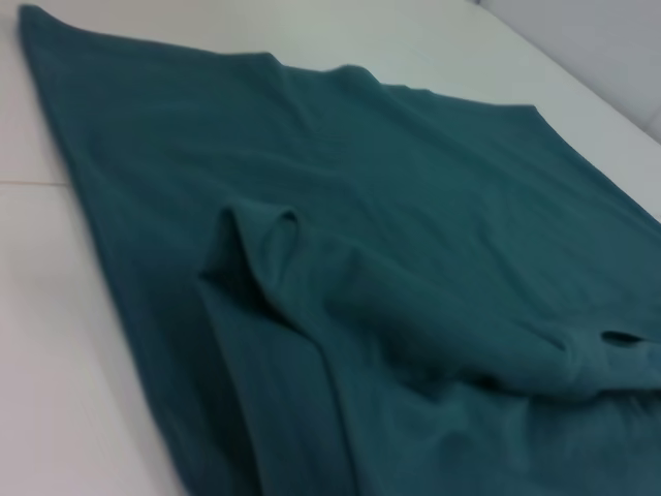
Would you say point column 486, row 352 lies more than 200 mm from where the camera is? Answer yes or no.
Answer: Yes
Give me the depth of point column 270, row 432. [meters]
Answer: 0.234
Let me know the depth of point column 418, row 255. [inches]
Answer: 15.0
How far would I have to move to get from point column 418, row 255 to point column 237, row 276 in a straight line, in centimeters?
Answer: 14.8
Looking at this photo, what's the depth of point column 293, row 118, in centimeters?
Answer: 46.0
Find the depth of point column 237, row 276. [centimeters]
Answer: 26.8
